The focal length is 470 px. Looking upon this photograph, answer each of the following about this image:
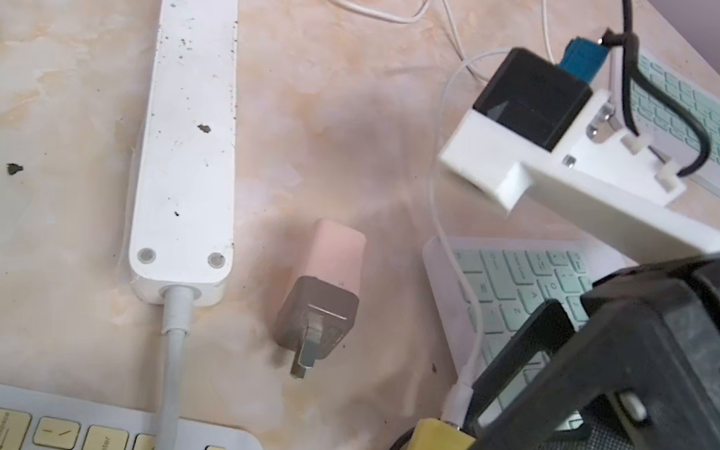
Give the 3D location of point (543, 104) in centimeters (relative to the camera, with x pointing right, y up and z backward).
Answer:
(5.9, 3.6, -16.8)

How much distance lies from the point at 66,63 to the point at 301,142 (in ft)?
0.43

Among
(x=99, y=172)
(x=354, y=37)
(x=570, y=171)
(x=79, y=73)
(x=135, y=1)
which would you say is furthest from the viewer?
(x=354, y=37)

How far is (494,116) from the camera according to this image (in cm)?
17.1

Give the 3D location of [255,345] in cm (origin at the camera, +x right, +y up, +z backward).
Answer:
(-4.8, -5.1, -20.6)

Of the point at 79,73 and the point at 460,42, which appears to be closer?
the point at 79,73

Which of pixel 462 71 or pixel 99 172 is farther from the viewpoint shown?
pixel 462 71

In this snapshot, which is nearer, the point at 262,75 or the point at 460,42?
the point at 262,75

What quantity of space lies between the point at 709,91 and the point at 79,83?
0.61m

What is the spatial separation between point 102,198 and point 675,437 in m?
0.23

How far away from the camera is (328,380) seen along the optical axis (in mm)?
211

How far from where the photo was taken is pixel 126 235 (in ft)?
0.66

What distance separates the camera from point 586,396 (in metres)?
0.13

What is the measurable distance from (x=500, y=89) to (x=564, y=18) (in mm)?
404

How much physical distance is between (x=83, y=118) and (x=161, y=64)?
0.154ft

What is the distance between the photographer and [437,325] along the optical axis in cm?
25.3

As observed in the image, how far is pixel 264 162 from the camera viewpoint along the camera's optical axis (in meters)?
0.26

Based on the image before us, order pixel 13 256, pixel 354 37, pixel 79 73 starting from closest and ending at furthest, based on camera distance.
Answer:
1. pixel 13 256
2. pixel 79 73
3. pixel 354 37

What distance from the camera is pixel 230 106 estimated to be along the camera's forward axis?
0.779ft

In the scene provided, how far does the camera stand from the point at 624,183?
0.538 feet

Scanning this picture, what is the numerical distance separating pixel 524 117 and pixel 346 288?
0.09 metres

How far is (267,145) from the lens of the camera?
271mm

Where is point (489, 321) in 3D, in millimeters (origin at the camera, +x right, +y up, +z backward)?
(67, -49, -257)
